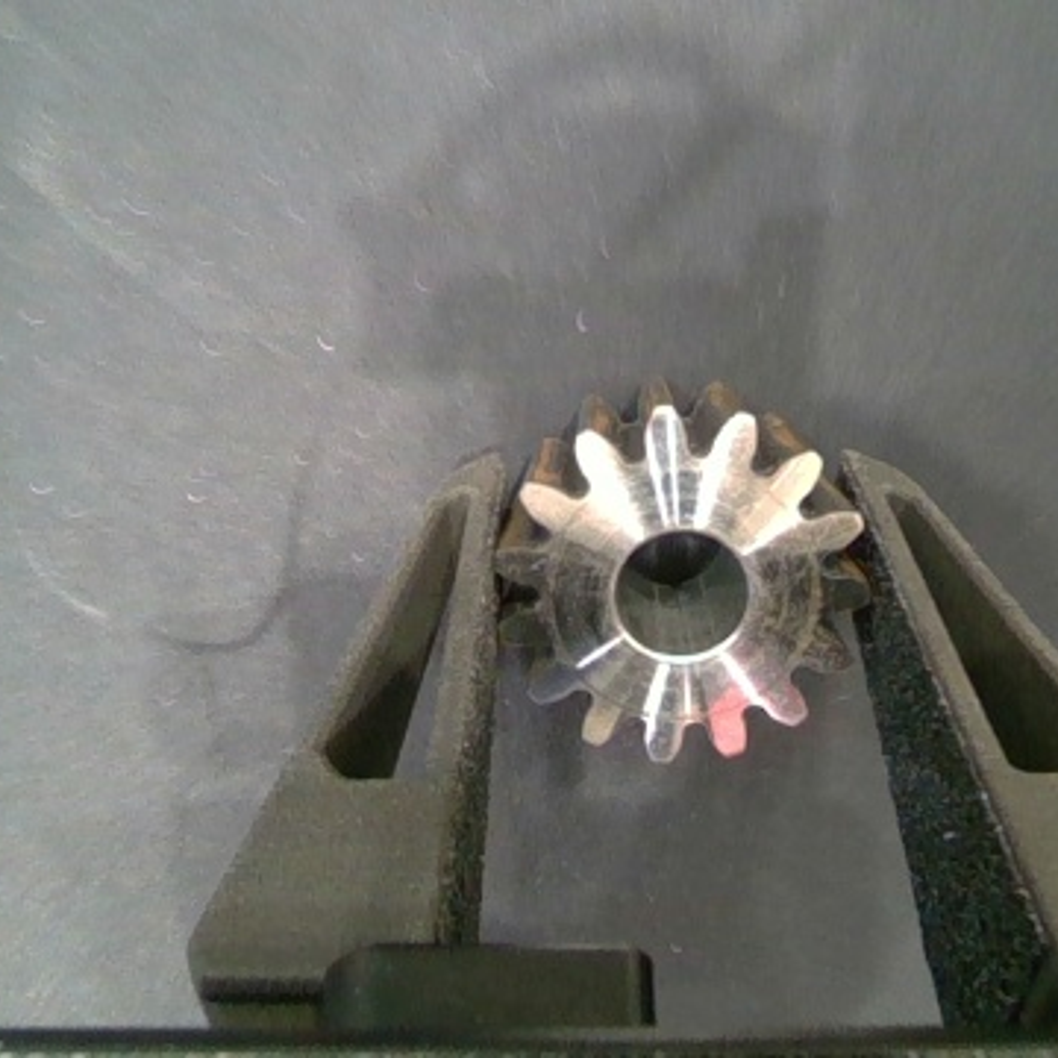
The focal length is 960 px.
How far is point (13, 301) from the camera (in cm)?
12.4
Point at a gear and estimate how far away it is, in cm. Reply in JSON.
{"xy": [680, 568], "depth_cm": 11.3}
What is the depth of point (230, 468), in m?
0.130
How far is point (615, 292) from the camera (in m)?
0.122
